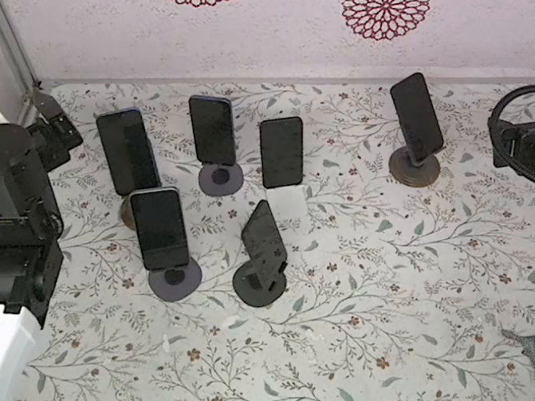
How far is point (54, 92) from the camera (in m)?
1.24
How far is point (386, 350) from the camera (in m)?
0.89
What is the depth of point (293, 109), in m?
1.20
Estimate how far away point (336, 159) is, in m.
1.12
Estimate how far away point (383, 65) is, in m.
1.27
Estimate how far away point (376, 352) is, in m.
0.88
